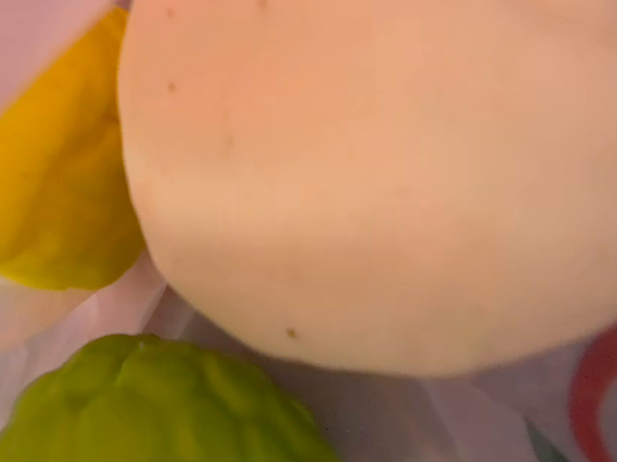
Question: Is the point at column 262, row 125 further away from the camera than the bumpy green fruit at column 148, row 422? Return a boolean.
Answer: false

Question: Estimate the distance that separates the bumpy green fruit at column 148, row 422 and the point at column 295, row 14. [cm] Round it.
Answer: about 6 centimetres

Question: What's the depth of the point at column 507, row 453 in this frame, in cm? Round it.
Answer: about 11 centimetres

